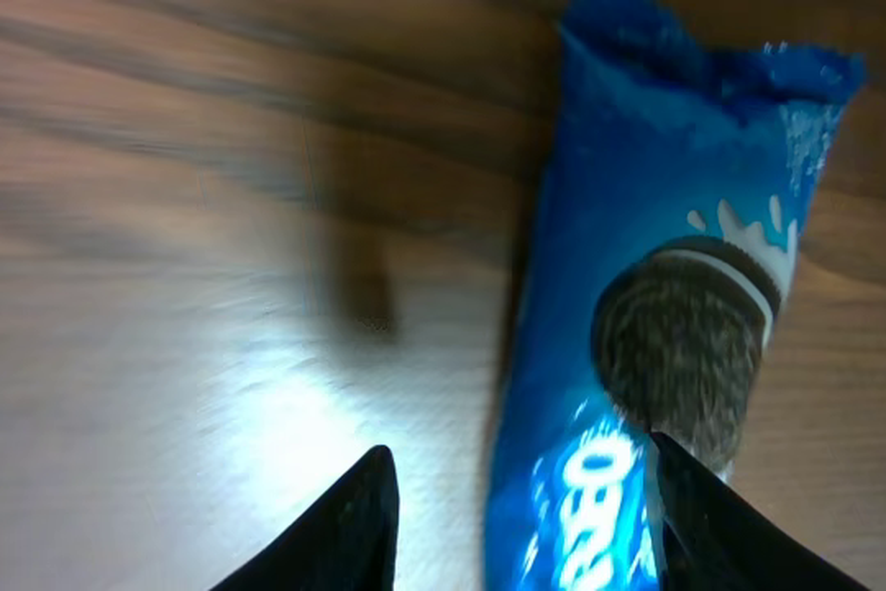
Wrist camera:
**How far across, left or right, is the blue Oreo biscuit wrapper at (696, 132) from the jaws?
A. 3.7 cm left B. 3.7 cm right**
B

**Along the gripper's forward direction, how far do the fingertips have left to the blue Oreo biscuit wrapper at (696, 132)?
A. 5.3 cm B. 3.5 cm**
B

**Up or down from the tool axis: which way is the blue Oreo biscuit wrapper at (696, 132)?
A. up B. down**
A

